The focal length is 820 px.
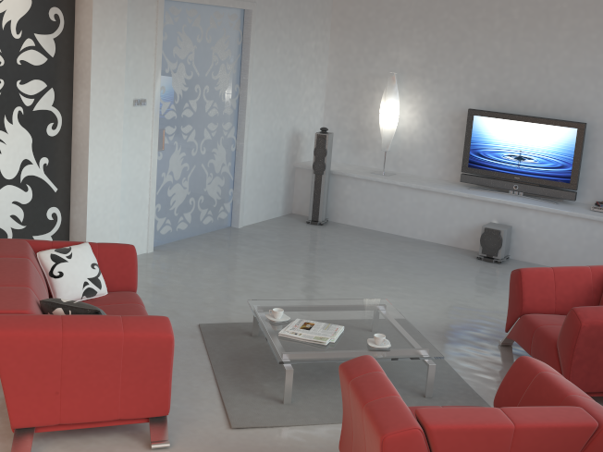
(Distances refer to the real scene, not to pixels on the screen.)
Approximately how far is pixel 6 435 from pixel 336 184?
6104 millimetres

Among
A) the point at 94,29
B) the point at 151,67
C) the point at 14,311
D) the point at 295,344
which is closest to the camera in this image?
the point at 14,311

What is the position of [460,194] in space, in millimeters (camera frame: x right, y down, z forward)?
(1798, -356, 9210)

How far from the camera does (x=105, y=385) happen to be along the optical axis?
14.7 ft

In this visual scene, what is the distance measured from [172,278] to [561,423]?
182 inches

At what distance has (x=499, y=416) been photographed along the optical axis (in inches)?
138

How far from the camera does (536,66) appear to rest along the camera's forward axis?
9.15 meters

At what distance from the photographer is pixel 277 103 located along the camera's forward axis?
9755 millimetres

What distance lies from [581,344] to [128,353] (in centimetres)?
281

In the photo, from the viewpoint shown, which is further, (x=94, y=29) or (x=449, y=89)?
(x=449, y=89)

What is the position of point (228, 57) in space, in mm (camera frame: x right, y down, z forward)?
(-790, -1837, 8927)

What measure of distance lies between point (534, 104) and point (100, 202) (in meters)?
4.98

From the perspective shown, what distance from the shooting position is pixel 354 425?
13.1 feet

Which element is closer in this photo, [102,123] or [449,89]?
[102,123]

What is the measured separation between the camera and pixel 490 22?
30.7ft

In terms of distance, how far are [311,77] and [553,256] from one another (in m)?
3.73

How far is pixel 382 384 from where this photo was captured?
3.84 m

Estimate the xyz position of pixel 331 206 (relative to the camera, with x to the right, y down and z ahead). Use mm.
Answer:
(375, -243, 10185)

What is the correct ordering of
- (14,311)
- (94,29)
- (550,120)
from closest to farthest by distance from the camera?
1. (14,311)
2. (94,29)
3. (550,120)

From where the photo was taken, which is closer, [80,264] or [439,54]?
[80,264]

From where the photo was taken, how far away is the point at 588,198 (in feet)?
29.8

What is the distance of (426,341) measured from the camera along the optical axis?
5569 mm

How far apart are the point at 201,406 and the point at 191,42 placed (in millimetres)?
4456
